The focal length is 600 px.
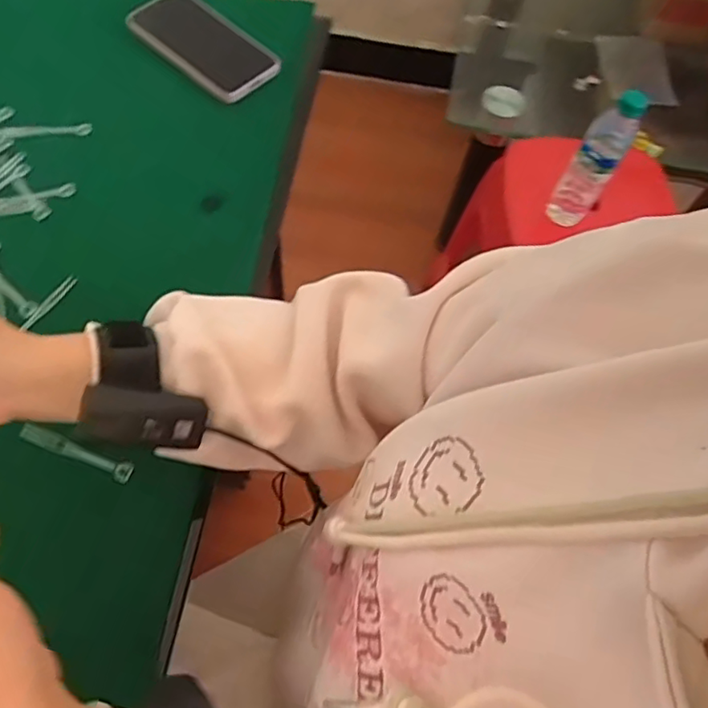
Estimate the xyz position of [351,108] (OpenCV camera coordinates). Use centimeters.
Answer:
(-0.7, -62.2, 152.3)

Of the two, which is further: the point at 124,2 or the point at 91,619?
the point at 124,2

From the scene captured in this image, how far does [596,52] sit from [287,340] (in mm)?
1134

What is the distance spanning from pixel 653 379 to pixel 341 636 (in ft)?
0.642

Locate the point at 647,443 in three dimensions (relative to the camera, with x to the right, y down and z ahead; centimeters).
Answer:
(11.4, 3.5, 23.4)

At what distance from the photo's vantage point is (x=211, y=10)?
61.8 cm

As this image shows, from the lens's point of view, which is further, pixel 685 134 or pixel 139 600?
pixel 685 134

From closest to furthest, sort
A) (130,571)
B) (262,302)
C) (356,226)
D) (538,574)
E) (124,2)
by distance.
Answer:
(538,574), (262,302), (130,571), (124,2), (356,226)

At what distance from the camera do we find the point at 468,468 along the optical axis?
283 millimetres

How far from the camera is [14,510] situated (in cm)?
45.2

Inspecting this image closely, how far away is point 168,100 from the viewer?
0.685 meters

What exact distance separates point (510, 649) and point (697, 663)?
0.069 m

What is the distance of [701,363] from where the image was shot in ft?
0.742

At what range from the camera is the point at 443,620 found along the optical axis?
0.262 m

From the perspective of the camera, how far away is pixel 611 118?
800mm

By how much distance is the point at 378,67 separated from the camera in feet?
5.241

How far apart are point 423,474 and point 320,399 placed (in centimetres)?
11.3

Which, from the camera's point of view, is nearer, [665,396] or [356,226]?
[665,396]

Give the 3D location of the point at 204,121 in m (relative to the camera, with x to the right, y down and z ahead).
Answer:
(-0.174, -0.271, 0.700)

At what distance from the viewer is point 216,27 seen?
61.4cm

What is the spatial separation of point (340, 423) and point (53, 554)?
9.89 inches

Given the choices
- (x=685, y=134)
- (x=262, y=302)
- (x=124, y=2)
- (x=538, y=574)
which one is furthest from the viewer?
(x=685, y=134)

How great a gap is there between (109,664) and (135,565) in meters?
0.071
